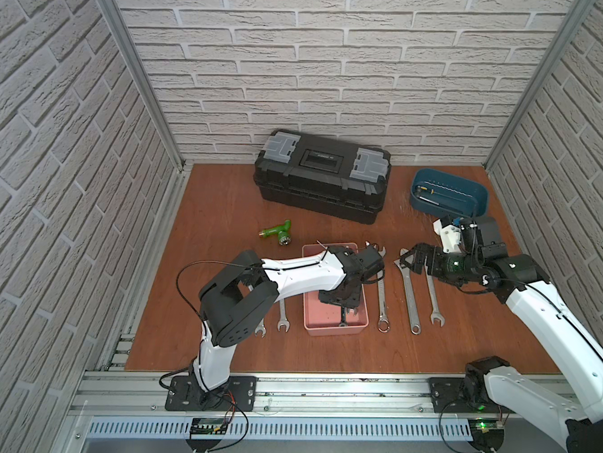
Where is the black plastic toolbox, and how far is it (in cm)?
(294, 170), 97.2 cm
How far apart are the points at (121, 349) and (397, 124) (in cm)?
106.1
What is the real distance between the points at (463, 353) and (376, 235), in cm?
39.2
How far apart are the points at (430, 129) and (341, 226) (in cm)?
47.5
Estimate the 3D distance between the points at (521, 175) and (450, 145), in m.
0.255
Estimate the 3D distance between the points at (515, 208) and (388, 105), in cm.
56.0
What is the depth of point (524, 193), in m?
1.070
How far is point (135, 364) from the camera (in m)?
0.804
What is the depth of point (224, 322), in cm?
48.3
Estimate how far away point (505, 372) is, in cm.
63.3
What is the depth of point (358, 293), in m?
0.804
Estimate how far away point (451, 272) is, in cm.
67.0
